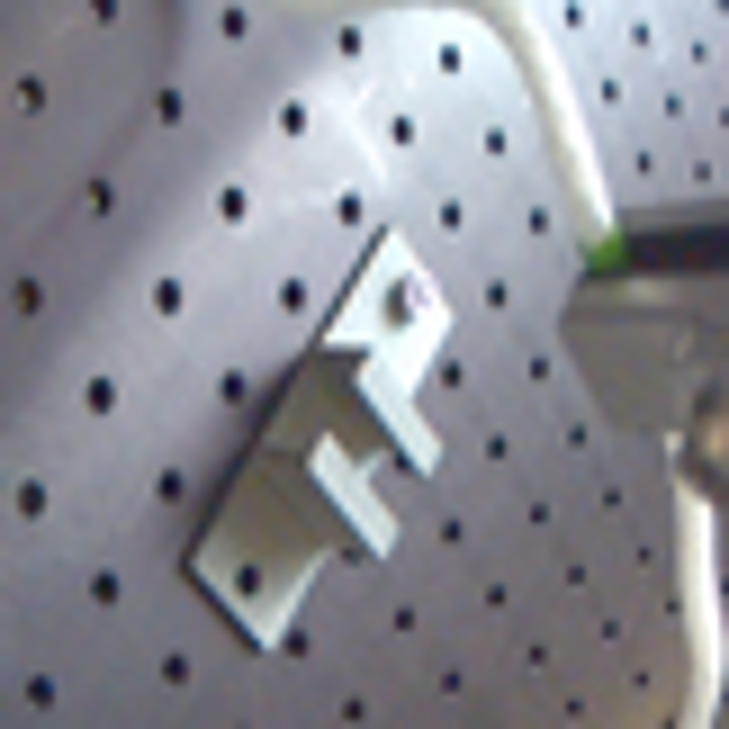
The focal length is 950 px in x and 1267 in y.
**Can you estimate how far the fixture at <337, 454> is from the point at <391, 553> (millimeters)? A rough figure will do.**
52 mm.

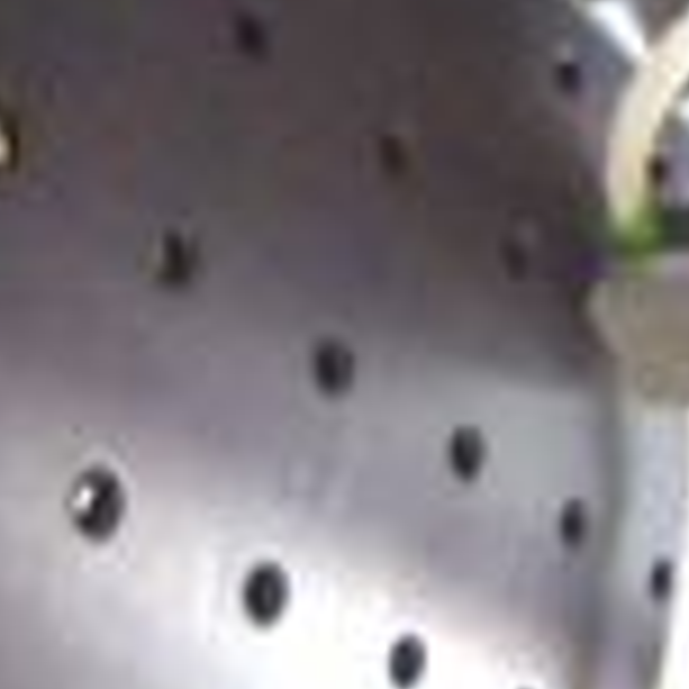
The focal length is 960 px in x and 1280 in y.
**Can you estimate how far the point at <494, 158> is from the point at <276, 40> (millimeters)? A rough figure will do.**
37 mm.

